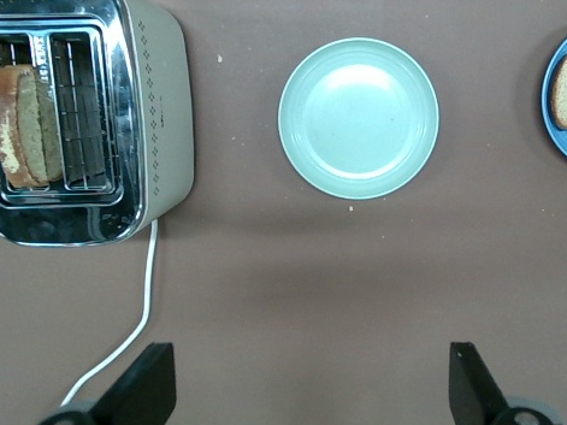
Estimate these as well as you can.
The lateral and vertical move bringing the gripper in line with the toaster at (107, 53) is 195 millimeters to the left and 148 millimeters up.
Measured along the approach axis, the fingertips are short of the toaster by 251 millimeters.
